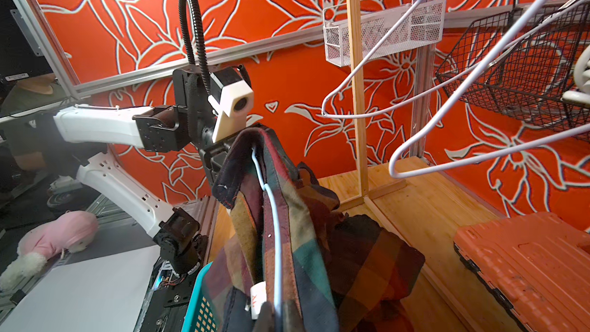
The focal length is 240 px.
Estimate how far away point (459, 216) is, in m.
0.585
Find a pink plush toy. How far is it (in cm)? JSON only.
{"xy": [69, 232], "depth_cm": 72.7}
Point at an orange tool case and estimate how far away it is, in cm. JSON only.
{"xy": [542, 265], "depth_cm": 39.2}
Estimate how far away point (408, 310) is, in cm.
43.0
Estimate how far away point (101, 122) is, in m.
0.417
